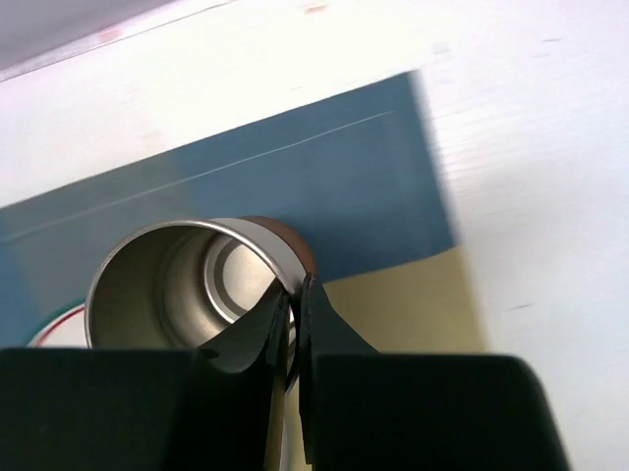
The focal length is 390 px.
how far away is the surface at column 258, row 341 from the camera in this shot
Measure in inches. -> 3.3
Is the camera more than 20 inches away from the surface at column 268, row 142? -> nope
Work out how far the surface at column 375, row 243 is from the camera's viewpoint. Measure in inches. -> 9.6
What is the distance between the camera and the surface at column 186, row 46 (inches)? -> 9.8
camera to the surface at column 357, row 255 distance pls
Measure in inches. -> 9.6
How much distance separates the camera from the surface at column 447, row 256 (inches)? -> 9.4
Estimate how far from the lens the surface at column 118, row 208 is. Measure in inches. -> 10.3
